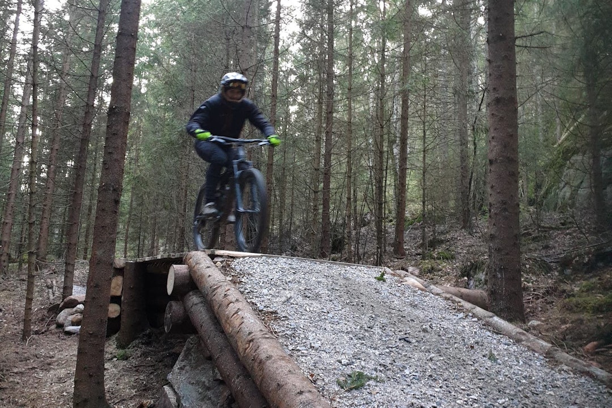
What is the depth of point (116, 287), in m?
6.941
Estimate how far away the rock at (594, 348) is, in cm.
361.5
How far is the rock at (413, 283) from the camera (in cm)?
570.3
